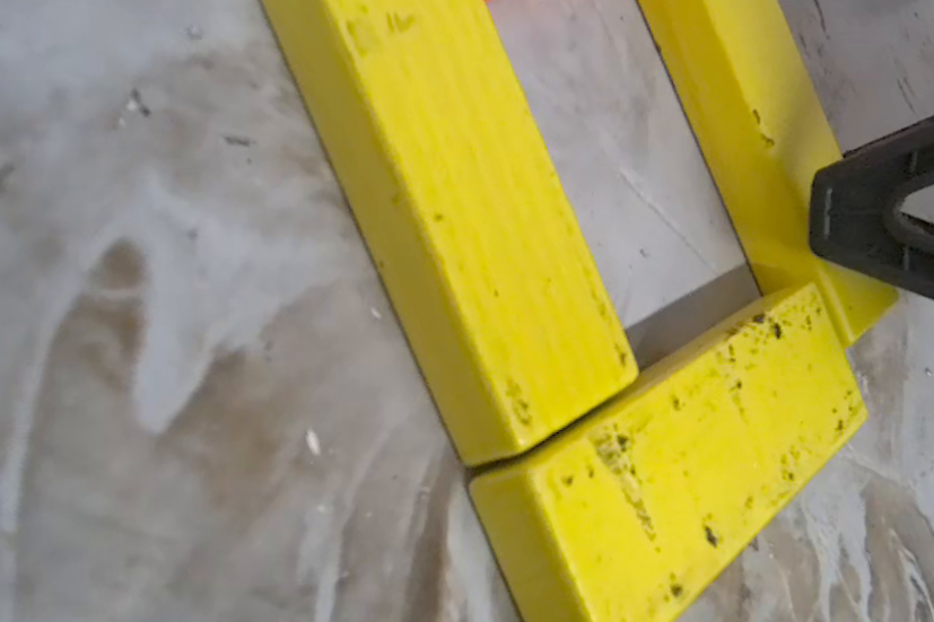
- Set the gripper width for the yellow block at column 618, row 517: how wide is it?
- 30 mm
